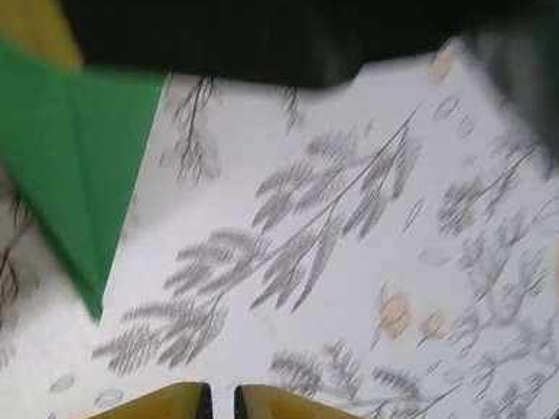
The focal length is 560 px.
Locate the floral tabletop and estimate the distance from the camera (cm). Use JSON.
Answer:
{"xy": [353, 231], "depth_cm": 16.2}

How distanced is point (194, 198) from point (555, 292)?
0.545 ft

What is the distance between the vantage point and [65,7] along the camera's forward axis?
0.068 metres

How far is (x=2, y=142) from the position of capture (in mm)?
102

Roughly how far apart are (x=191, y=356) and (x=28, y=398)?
39mm

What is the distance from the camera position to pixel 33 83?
0.339ft

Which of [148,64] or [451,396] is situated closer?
[148,64]

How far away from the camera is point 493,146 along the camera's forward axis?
193mm

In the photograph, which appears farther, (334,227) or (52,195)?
(334,227)

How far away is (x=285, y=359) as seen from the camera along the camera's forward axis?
0.156 meters

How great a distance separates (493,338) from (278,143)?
122 mm

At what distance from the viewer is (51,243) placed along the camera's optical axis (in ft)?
0.368

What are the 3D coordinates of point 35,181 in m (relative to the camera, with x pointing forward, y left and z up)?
(0.106, 0.048, 0.006)

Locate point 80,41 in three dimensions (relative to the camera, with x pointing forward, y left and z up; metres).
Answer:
(0.070, 0.026, 0.022)

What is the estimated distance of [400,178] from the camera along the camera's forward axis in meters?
0.170

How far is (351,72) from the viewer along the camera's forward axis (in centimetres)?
7.1

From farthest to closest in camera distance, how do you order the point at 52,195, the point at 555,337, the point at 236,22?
the point at 555,337 → the point at 52,195 → the point at 236,22

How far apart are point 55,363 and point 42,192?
38 millimetres
